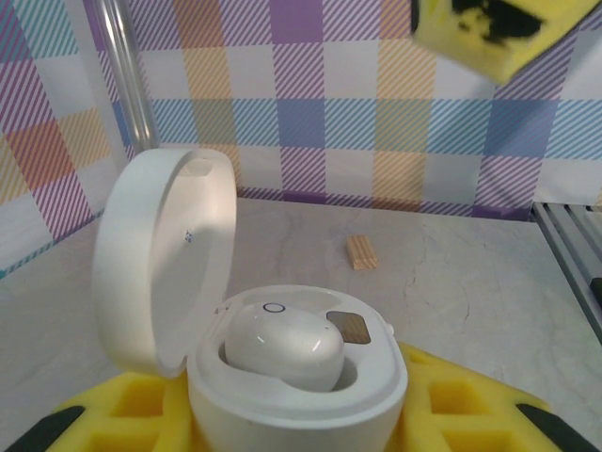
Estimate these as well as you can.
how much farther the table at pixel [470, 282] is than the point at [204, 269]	349 mm
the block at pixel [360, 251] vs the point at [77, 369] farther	the block at pixel [360, 251]
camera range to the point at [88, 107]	652 mm
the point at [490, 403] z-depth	60 mm
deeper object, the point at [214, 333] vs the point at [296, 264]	the point at [296, 264]
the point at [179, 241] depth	76 mm
